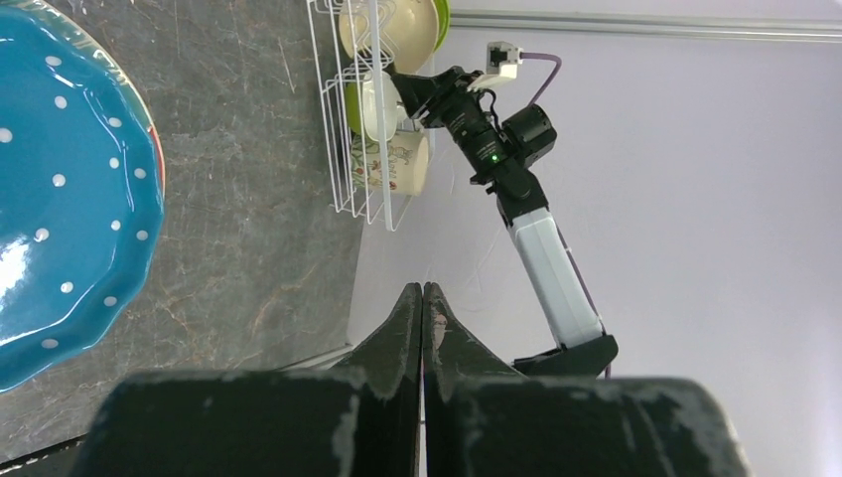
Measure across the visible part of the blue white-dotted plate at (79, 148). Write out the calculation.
True size ≈ 19.7 cm
Edges: (81, 30), (81, 351)
Apparent size = 351 − 30 = 321 px
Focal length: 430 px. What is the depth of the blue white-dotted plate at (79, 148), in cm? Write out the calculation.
Distance = focal length × true size / apparent size = 430 × 19.7 / 321 = 26.4 cm
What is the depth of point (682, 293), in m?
0.792
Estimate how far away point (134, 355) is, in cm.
35.9
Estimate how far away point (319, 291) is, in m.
0.707
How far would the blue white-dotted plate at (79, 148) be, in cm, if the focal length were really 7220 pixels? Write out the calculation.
Distance = focal length × true size / apparent size = 7220 × 19.7 / 321 = 443.1 cm
